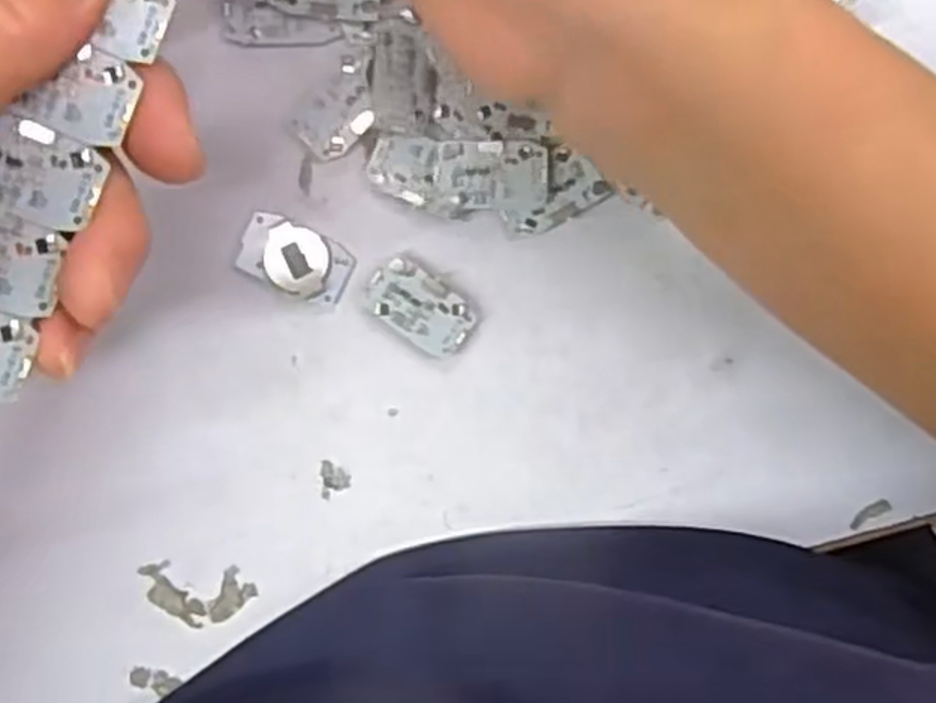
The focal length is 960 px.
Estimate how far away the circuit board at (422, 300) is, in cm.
26.5
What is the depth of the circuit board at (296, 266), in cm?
26.1
